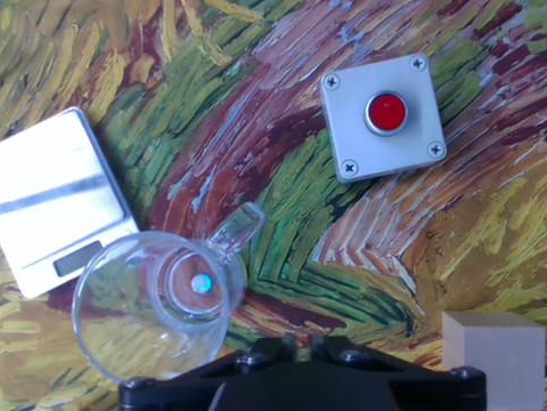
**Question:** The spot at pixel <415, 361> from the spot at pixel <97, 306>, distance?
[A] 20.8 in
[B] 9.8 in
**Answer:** [B] 9.8 in

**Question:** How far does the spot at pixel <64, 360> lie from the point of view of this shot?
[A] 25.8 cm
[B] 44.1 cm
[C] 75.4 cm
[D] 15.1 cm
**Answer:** [B] 44.1 cm

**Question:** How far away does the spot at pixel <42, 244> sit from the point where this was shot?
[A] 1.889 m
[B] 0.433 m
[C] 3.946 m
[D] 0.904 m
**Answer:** [B] 0.433 m

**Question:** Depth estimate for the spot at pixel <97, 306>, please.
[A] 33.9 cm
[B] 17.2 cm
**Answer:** [A] 33.9 cm

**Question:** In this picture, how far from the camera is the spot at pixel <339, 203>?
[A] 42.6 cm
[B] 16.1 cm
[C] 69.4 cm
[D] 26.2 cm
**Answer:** [A] 42.6 cm

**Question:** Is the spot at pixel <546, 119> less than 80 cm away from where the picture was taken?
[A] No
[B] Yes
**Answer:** [B] Yes

